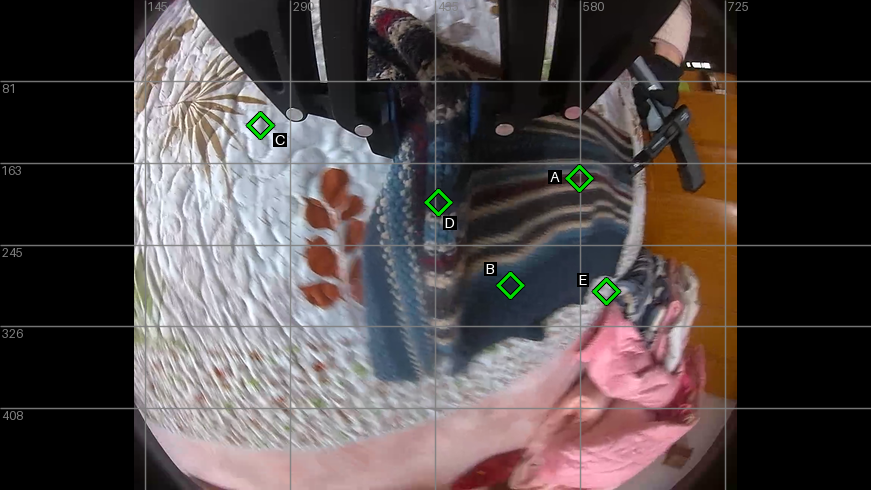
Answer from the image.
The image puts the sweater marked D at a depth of 4 inches.
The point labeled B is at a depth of 8 inches.
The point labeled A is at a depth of 9 inches.
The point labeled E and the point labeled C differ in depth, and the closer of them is the point labeled C.
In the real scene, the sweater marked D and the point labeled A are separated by 8 inches, point to point.
